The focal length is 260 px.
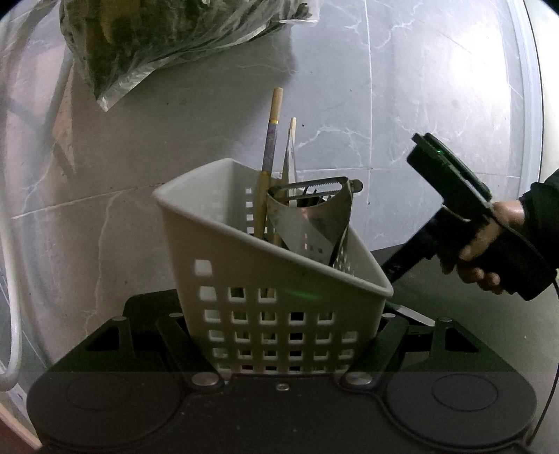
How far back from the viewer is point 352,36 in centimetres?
28.5

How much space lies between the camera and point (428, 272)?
0.35 metres

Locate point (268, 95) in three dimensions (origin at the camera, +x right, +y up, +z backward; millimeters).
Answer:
(-8, 191, -304)

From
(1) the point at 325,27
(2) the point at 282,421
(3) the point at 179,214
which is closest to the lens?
(2) the point at 282,421

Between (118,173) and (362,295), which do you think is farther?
(118,173)

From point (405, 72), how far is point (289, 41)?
0.648 ft

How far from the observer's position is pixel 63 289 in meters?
0.34

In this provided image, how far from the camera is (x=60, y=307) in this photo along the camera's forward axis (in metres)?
0.35

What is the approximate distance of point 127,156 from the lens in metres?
0.30

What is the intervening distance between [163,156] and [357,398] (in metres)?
0.34

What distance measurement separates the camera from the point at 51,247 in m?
0.31

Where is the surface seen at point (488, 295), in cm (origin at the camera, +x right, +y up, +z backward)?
(30.9, -7.9, -27.8)

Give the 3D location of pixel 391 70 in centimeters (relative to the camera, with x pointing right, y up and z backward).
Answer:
(18.2, 26.8, -31.4)

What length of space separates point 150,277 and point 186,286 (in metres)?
0.34

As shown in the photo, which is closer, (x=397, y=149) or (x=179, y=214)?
(x=179, y=214)

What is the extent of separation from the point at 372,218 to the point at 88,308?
0.51 metres

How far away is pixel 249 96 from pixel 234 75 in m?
0.04

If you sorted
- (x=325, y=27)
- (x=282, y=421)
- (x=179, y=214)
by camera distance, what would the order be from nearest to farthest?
(x=282, y=421) → (x=179, y=214) → (x=325, y=27)

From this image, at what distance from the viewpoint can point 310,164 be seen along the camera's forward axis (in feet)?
1.16

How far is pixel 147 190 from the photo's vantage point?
32.1 cm

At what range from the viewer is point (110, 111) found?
10.44 inches

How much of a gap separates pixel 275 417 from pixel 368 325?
4.6cm

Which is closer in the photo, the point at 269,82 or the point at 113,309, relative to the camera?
the point at 269,82
